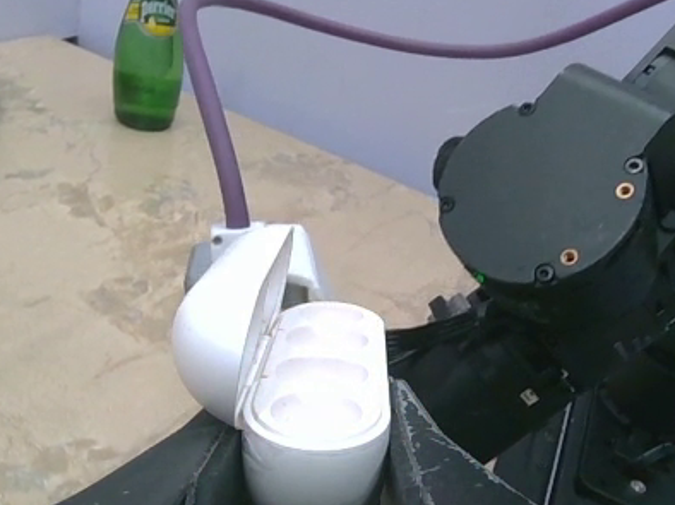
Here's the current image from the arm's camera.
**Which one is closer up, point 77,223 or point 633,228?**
Point 633,228 is the nearer one.

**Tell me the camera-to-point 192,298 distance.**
10.6 cm or so.

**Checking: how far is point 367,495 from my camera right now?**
Roughly 10.4 cm from the viewpoint.

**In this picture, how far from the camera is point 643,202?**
Point 643,202 sits about 16.4 cm away.

